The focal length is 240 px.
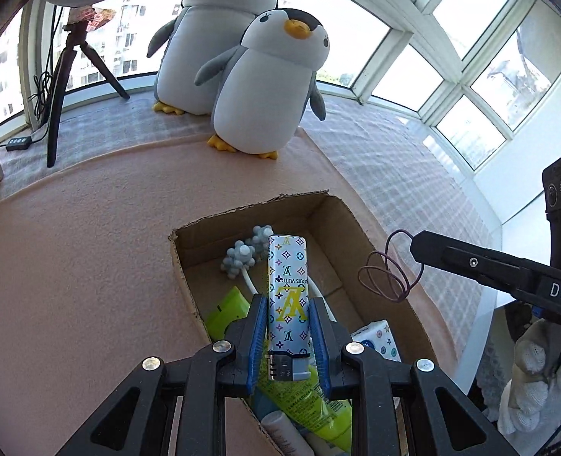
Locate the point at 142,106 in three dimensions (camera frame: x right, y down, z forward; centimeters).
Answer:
(-23.7, -21.0, 31.4)

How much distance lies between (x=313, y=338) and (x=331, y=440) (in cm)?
9.9

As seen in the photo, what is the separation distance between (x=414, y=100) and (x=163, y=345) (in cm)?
138.3

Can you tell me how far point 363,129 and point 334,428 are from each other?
0.631 m

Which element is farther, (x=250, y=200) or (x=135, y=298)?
(x=250, y=200)

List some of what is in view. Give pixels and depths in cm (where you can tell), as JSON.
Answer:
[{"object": "green tube", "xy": [310, 400], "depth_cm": 12.9}, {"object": "open cardboard box", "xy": [180, 262]}, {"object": "grey knobbed massager", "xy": [243, 256], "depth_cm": 18.0}, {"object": "pink mat", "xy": [77, 266]}, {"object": "tissue pack", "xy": [379, 341], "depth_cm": 16.7}, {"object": "white patterned lighter", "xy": [288, 285], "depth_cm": 12.2}]

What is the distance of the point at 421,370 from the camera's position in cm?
5.9

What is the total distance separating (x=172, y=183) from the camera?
254 mm

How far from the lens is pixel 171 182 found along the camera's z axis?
25.3cm

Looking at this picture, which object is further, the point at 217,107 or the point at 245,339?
the point at 217,107

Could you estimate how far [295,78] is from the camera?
9.25 inches

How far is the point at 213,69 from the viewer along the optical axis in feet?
0.788

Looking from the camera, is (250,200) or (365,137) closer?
(250,200)

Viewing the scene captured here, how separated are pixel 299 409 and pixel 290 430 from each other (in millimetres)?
20

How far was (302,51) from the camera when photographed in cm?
20.6

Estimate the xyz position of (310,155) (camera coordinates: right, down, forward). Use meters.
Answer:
(0.050, -0.123, 0.383)

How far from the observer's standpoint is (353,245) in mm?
235

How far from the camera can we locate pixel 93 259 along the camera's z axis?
0.567ft
